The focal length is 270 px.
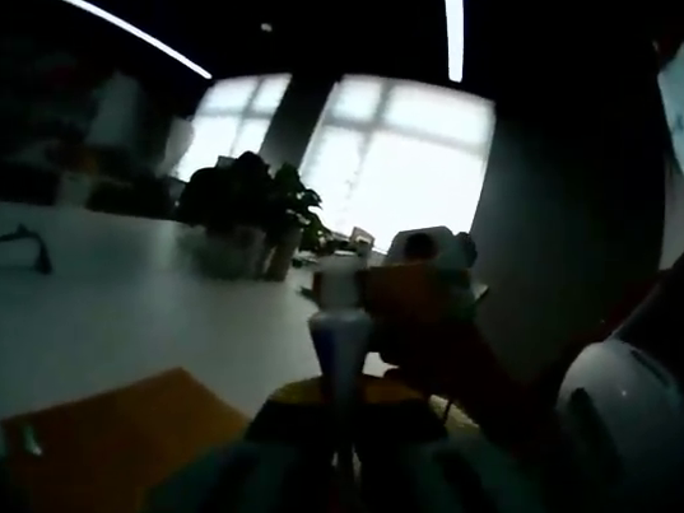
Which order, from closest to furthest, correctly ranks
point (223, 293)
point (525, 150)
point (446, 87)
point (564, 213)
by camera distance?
1. point (223, 293)
2. point (564, 213)
3. point (525, 150)
4. point (446, 87)

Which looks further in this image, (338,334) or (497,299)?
(497,299)

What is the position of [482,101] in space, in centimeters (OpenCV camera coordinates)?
(151.2, -169.8, 225.9)

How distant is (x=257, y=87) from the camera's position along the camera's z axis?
10.695ft

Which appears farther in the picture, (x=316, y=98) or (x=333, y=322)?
(x=316, y=98)

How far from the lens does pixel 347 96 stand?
2.792 meters

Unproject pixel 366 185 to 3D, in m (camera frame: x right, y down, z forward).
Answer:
(0.245, -0.727, 2.658)

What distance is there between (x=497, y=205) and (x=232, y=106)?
3.833 meters

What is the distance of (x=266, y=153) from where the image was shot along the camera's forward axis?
309.2cm

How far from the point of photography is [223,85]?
3.561m

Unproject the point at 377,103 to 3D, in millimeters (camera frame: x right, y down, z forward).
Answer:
(395, -1729, 2660)

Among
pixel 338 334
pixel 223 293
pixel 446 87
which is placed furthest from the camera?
pixel 446 87

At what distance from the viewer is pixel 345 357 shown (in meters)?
0.102

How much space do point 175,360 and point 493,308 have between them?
7.852ft

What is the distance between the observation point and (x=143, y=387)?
16.5 cm

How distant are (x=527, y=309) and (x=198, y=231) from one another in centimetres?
249.7

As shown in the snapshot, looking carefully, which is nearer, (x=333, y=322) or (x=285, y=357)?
(x=333, y=322)

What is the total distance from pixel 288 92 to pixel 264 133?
66.6 centimetres

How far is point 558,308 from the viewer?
1729 millimetres

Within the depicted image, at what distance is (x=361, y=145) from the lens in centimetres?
270.2

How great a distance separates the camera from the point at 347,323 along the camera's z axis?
104 millimetres

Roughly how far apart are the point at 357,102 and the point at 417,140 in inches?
34.65

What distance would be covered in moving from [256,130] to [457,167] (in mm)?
2557
